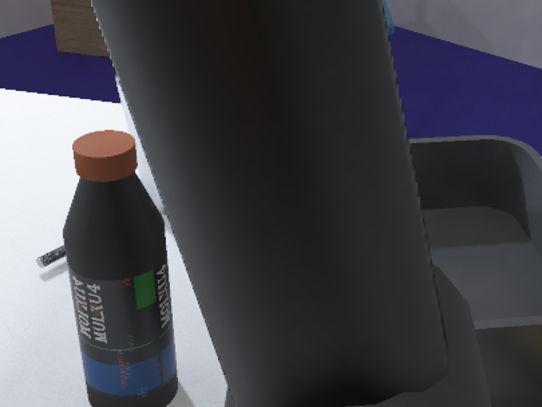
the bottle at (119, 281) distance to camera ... 446 millimeters
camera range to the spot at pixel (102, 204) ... 434 millimeters
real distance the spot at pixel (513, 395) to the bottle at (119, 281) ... 222 millimeters
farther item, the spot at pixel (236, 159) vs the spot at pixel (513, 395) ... The spot at pixel (513, 395)
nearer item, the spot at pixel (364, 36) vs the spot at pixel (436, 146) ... The spot at pixel (364, 36)
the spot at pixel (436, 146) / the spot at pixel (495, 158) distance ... 47 millimeters
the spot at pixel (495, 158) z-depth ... 659 millimeters
